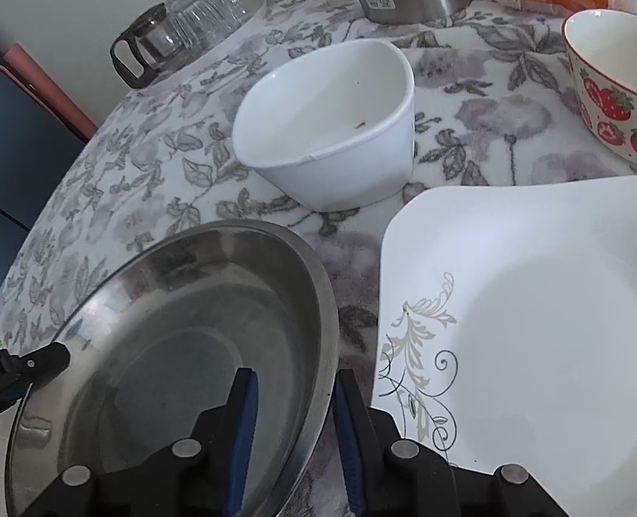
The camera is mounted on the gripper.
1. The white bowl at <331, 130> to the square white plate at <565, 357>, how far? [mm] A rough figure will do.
approximately 219 mm
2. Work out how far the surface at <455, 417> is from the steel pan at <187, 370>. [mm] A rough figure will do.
approximately 149 mm
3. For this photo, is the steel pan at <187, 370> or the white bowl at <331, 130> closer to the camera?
the steel pan
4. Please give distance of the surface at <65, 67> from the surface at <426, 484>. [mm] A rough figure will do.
approximately 1506 mm
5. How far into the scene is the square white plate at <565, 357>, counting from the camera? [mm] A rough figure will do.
approximately 132 mm
